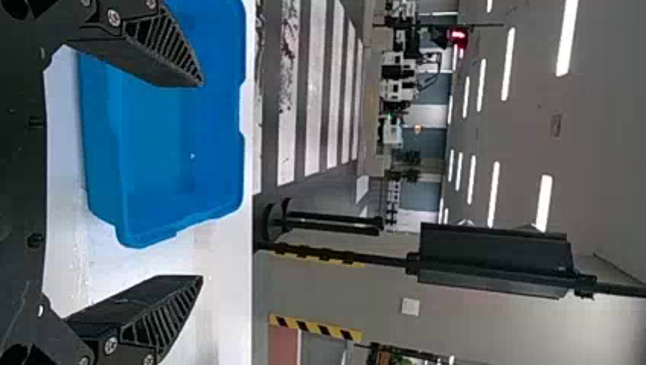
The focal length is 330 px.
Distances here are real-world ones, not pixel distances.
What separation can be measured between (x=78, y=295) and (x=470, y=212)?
8.069 metres

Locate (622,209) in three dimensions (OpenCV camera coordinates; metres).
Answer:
(2.361, 0.221, 2.580)

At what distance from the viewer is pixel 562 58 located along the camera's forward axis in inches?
144.16

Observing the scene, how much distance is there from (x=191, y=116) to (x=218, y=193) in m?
0.127

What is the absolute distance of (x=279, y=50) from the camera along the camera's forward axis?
2635mm

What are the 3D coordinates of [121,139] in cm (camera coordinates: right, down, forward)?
(-19.1, -4.0, 30.9)

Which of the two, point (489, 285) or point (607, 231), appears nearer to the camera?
point (489, 285)

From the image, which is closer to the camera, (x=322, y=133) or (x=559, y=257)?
(x=559, y=257)

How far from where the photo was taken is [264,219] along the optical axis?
2.620 meters

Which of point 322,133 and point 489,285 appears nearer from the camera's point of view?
point 489,285

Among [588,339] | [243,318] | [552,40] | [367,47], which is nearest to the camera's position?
[243,318]

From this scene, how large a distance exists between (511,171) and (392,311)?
388.6 cm

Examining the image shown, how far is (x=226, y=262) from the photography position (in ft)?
2.095

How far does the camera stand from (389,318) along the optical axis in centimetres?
252.0

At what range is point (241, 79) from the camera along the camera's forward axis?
51.0 centimetres

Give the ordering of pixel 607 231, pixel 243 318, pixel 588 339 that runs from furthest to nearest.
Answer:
pixel 607 231 > pixel 588 339 > pixel 243 318

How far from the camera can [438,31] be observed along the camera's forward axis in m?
6.284

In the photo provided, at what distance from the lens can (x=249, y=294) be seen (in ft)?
2.429

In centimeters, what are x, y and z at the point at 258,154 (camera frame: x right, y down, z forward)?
(-47.8, -19.8, 242.5)

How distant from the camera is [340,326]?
2.616 metres

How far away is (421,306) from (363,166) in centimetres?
486.6

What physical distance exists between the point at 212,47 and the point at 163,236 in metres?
0.296

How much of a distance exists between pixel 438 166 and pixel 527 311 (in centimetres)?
956.5
